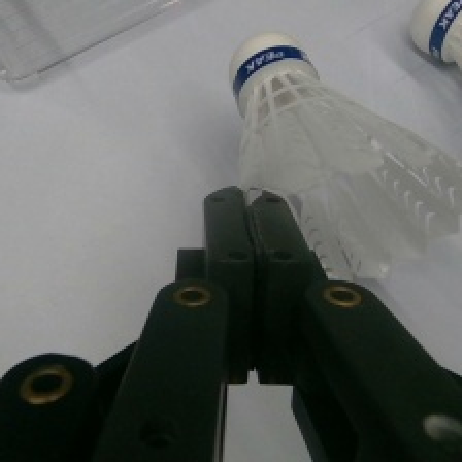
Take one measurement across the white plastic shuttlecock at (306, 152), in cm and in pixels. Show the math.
Physical size ≈ 6.8 cm
Endpoints: (238, 101), (425, 242)
Size in pixels = √((425 − 238)² + (242 − 101)²) = 234 px
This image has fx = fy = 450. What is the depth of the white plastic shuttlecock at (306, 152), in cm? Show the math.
Distance = focal length × physical size ÷ size in pixels = 450 × 6.8 ÷ 234 = 13.1 cm
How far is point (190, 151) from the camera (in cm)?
16.8
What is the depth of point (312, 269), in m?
0.080
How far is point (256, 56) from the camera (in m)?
0.132
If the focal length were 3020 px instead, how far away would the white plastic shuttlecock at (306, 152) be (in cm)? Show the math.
Distance = focal length × physical size ÷ size in pixels = 3020 × 6.8 ÷ 234 = 87.8 cm
